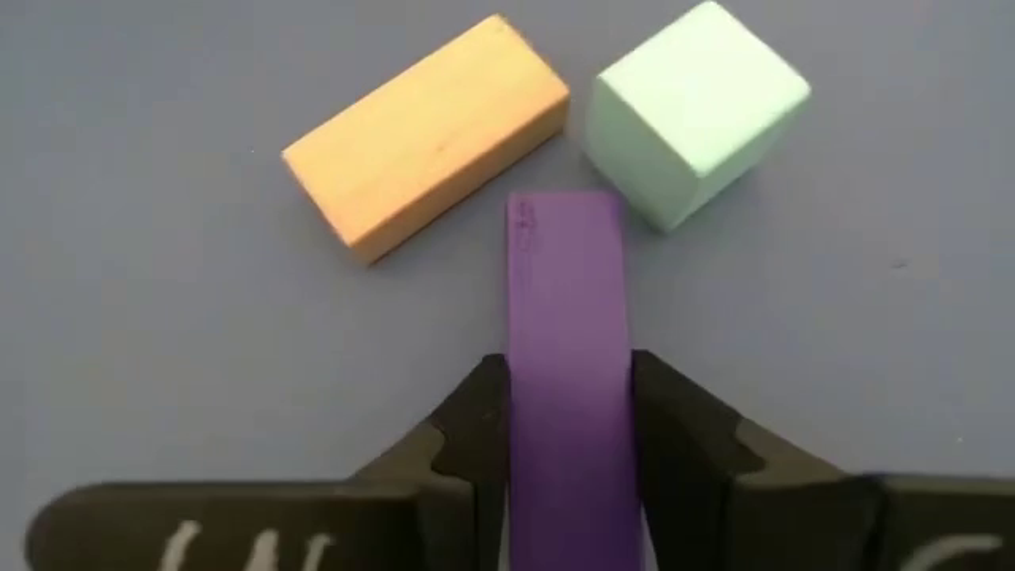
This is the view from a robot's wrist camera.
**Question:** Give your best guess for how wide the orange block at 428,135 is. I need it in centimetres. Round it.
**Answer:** I'd put it at 3 centimetres.

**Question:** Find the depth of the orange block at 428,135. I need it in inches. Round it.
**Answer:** About 4 inches from the camera.

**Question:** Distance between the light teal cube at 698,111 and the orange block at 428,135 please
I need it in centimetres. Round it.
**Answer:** About 5 centimetres.

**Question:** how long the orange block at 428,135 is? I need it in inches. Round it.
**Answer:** About 2 inches, I think.

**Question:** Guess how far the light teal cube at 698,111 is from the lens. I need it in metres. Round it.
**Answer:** About 0.10 metres from the camera.

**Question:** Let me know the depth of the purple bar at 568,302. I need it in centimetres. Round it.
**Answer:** The depth is 10 centimetres.

